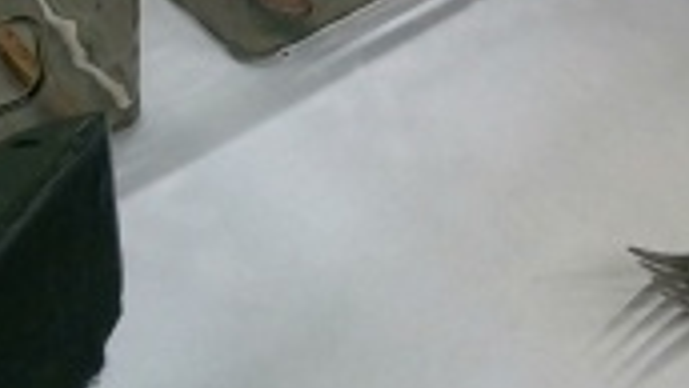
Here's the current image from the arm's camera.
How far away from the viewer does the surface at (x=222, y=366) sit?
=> 0.236 m or so.
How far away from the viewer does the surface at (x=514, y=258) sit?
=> 0.270 m or so.
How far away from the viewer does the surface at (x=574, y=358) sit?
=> 0.252 m or so.
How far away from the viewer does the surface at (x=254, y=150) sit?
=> 0.282 m or so.
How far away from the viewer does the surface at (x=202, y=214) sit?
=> 0.265 m or so.
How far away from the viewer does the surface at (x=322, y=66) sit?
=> 0.311 m or so.
